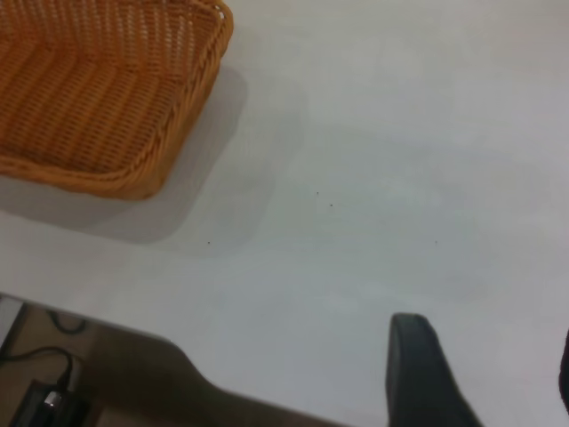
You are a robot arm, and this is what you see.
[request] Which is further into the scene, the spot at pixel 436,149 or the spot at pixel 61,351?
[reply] The spot at pixel 61,351.
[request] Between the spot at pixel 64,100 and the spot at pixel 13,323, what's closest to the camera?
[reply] The spot at pixel 64,100.
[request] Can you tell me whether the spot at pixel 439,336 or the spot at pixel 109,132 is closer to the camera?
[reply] The spot at pixel 439,336.
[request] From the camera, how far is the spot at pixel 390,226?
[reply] 44 centimetres.
